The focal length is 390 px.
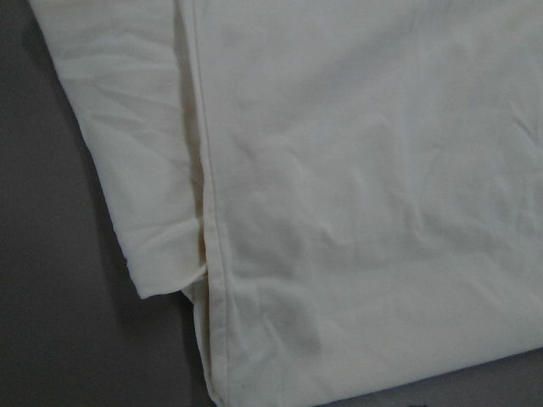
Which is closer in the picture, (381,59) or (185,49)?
(185,49)

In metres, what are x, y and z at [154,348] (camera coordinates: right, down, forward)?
(-0.050, 0.061, 0.169)

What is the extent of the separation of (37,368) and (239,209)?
104 millimetres

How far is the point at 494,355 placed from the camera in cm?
20.5

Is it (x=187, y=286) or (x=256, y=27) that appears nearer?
(x=187, y=286)

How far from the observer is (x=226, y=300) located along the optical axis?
0.17 meters

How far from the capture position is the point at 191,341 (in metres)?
0.17

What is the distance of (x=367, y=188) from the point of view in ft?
0.65

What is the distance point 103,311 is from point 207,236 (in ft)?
0.17

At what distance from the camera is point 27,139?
166 mm

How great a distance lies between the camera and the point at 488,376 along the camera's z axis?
205 mm

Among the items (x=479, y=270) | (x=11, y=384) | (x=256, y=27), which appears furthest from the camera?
(x=479, y=270)

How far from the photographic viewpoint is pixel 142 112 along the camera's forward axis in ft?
0.57

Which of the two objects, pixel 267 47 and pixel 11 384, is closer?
pixel 11 384

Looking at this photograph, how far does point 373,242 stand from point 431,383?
0.08 meters

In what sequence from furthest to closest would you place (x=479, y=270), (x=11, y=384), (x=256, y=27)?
(x=479, y=270) → (x=256, y=27) → (x=11, y=384)

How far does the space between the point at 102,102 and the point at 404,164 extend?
0.15 metres

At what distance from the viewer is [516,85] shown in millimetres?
229

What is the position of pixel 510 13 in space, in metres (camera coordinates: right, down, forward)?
(0.143, -0.115, 0.235)

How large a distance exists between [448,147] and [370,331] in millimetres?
107

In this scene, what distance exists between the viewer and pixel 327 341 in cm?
18.4

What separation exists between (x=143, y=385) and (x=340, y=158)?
0.447 feet

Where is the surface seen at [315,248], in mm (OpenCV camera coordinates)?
(20, 20, 186)
